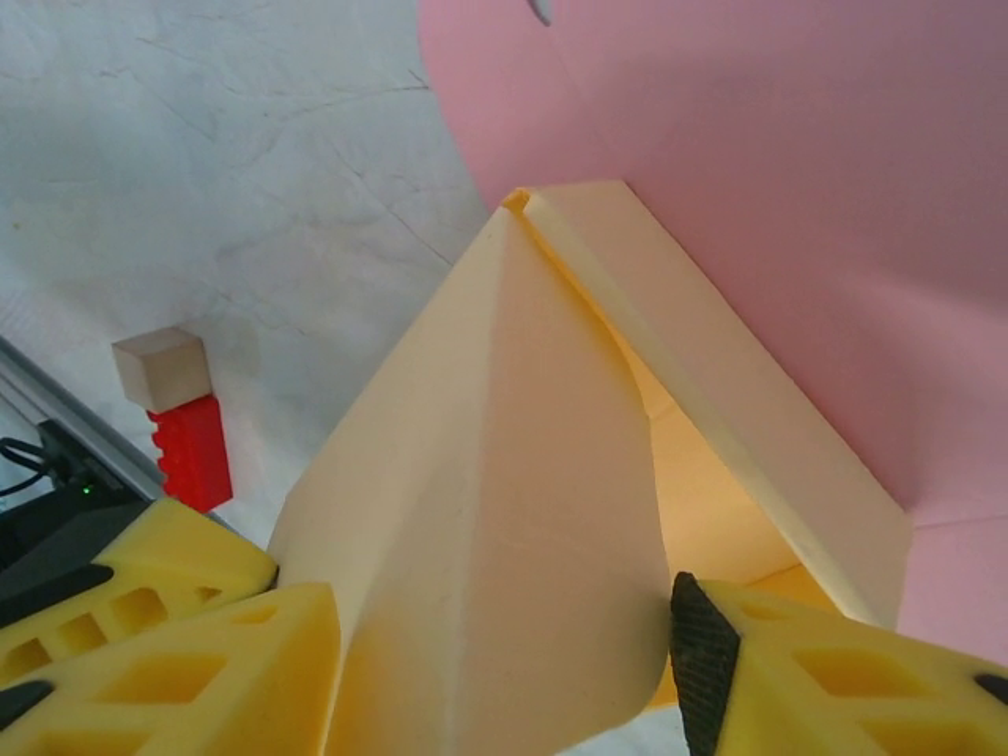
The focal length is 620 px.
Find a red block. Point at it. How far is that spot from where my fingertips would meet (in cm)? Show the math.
Where the fingertips would meet: at (506, 613), depth: about 9.3 cm
Red block: at (191, 433), depth: about 30.8 cm
Ahead = object depth - fingertip depth = 30.8 - 9.3 = 21.5 cm
Right of the fingertips: about -15.4 cm
Down from the fingertips: about -0.8 cm
Distance = sqrt(ahead^2 + right^2 + down^2) = sqrt(21.5^2 + (-15.4)^2 + (-0.8)^2) = 26.5 cm
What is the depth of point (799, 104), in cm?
12.4
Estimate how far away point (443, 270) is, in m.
0.20
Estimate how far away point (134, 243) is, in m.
0.31
